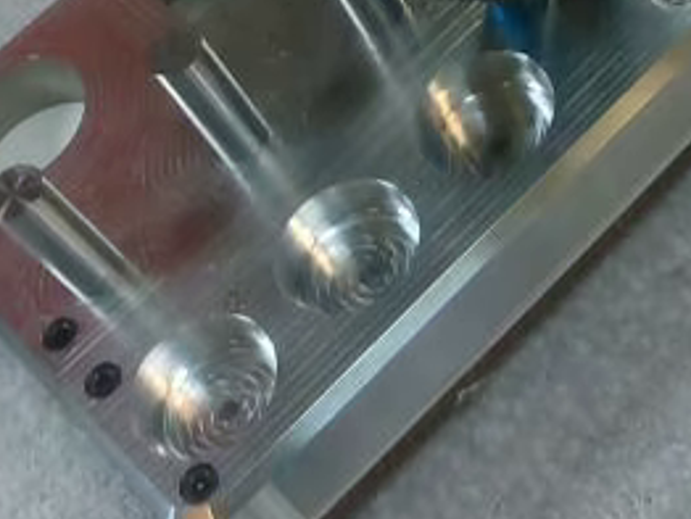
What is the Euclidean distance between the surface at [597, 30] and the metal fixture seen at [191, 67] in centimeters? Format: JSON

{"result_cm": 10.5}

Is the surface at [644, 93] at less than 30 cm from the camera? Format: JSON

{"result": false}

How far back from the lens is the metal fixture seen at [191, 67] in centimeters? Format: JSON

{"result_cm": 41.1}

Report the point-to-point distance between the surface at [555, 217] and the surface at [441, 114]. (Unit: centimeters) Format: JSON

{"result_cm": 4.3}

what depth is the surface at [170, 191] at
(Unit: centimeters) Format: JSON

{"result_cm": 44.4}

what's the real distance the surface at [170, 191] to the surface at [644, 93]
(Unit: centimeters) Format: JSON

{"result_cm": 13.2}

